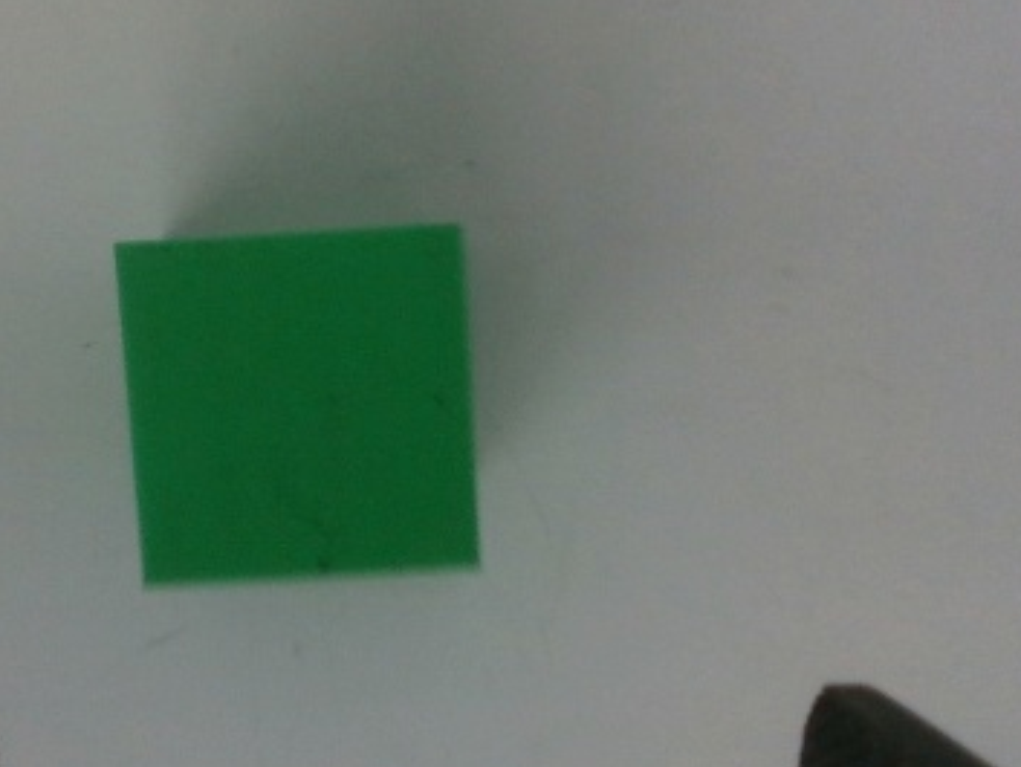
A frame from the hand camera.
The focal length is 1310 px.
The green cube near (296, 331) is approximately 4.8 centimeters in width.
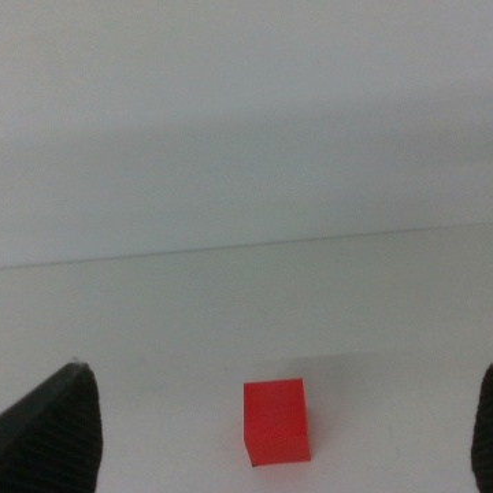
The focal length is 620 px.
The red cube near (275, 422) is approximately 4.9 centimeters in width.
